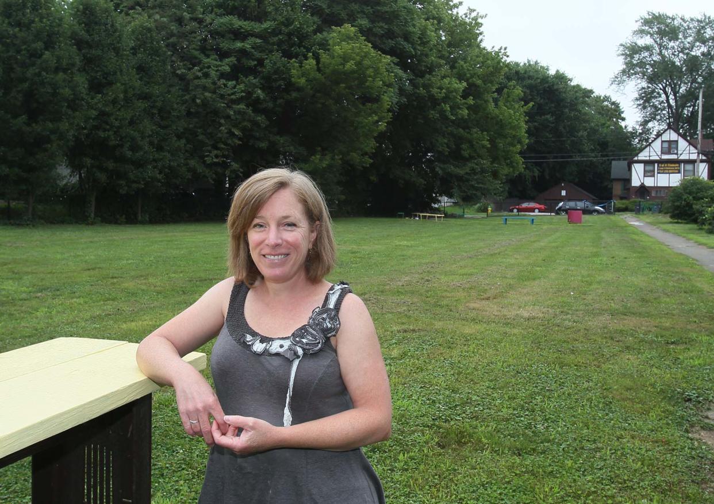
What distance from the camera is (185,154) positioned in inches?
1059

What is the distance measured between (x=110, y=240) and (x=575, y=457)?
603 inches

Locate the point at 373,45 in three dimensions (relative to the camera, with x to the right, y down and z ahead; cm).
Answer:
(86, -1041, 3294)

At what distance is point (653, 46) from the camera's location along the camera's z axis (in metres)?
71.6

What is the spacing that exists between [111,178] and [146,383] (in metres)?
24.3

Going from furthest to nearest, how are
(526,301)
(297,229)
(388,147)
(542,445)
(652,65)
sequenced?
(652,65), (388,147), (526,301), (542,445), (297,229)

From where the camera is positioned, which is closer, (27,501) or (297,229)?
(297,229)

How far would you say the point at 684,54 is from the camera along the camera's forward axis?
70812mm

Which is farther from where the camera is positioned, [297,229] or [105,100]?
[105,100]

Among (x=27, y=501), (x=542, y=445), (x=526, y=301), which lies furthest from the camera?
(x=526, y=301)

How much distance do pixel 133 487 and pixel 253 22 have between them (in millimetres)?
29432

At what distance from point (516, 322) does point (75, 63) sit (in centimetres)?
1920

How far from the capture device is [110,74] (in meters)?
23.7

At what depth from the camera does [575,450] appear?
12.4 ft

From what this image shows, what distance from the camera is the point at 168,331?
217 cm

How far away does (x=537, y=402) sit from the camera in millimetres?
4582

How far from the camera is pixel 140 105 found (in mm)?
24484

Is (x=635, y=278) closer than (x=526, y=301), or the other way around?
(x=526, y=301)

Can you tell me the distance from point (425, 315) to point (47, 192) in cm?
1977

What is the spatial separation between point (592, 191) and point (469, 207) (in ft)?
53.9

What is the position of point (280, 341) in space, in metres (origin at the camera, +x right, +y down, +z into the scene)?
(-0.23, 0.27, 1.94)

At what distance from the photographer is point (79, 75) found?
21.6 meters

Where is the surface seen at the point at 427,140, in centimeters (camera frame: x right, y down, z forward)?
(407, -645, 3775)
